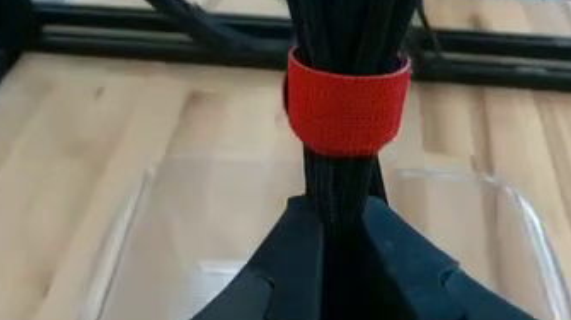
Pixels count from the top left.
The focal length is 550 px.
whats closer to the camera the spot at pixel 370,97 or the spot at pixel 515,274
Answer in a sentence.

The spot at pixel 370,97 is nearer the lens.

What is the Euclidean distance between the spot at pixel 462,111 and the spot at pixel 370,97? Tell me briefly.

~18.5 inches

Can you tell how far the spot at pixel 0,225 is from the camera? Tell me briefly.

17.2 inches, roughly.

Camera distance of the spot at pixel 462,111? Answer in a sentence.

That's 20.9 inches.

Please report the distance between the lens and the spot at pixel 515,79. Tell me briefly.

About 21.6 inches from the camera.

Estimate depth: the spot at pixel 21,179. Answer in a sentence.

It's about 18.4 inches away.

